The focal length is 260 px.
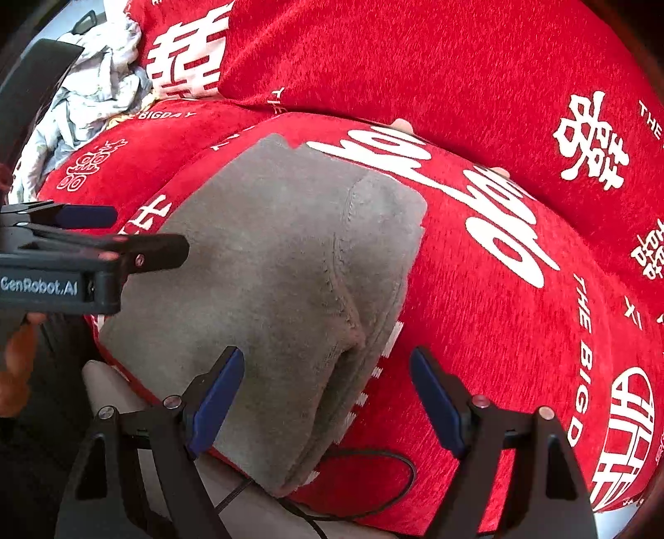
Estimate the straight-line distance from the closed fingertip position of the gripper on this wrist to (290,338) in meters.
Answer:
0.025

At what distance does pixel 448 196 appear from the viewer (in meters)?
0.289

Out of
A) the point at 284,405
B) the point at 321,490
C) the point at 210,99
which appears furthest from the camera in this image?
the point at 210,99

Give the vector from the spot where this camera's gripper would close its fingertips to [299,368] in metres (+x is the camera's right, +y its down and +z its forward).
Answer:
(-0.016, 0.010, 0.002)

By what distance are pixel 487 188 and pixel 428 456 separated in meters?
0.369

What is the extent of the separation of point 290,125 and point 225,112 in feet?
0.648

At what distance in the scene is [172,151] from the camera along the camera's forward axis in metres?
0.357

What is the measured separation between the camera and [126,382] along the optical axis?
0.750 ft

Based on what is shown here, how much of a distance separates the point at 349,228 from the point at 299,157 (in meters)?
0.130

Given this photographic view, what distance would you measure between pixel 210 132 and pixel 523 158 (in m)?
0.571

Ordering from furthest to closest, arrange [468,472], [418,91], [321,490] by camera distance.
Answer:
[418,91]
[321,490]
[468,472]

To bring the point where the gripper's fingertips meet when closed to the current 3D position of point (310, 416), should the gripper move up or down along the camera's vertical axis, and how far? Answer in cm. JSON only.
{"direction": "down", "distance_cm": 3.3}

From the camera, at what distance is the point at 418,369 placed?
10.3cm

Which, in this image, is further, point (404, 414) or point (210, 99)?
point (210, 99)

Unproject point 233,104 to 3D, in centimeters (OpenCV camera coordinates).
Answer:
(-21.9, -41.6, 46.8)

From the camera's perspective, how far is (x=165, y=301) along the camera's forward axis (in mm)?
156

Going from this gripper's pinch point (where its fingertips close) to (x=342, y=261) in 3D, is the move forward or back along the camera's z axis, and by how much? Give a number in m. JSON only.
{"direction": "forward", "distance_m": 0.038}

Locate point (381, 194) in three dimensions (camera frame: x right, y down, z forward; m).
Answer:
(0.049, -0.077, 0.215)

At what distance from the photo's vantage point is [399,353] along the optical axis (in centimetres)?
18.5

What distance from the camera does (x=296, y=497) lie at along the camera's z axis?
0.488ft

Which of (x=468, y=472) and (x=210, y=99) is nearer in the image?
(x=468, y=472)

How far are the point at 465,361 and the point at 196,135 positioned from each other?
1.789 ft

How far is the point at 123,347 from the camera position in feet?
0.468

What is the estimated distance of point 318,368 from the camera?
5.03 inches

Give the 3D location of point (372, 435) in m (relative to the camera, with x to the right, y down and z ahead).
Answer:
(0.034, 0.111, 0.159)

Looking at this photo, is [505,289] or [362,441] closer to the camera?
[362,441]

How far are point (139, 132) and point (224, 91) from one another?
220mm
